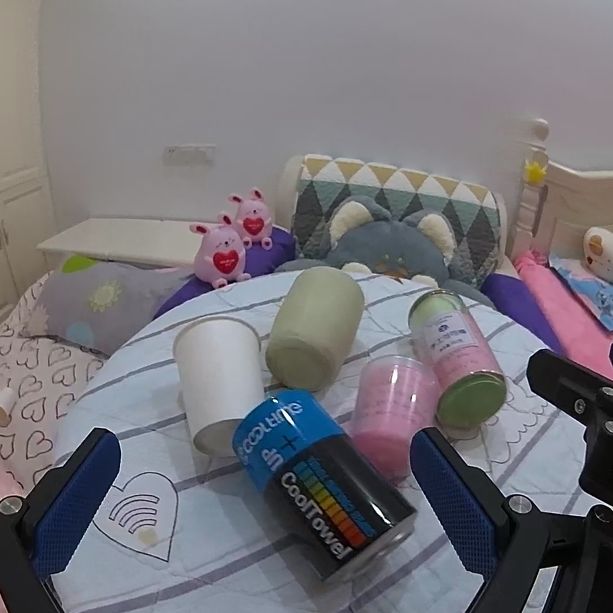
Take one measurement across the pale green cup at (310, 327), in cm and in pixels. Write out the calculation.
True size ≈ 7.1 cm
Edges: (277, 313), (352, 344)
Apparent size = √((352 - 277)² + (344 - 313)²) = 81 px
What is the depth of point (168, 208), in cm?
142.7
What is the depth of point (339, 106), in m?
0.99
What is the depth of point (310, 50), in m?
0.90
